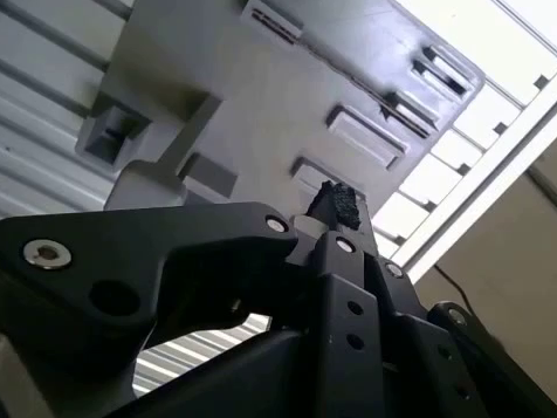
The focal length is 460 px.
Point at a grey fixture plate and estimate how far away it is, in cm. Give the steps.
Pixel: (187, 47)
Edges: (134, 7), (432, 145)
Apparent span = √((432 - 134)² + (145 - 7)²) = 328 px
True span ≈ 21.8 cm
Distance = focal length × true span / apparent span = 460 × 21.8 / 328 = 30.6 cm
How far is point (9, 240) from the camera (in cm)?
6.8
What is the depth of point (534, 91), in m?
0.324
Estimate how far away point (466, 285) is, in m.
1.457
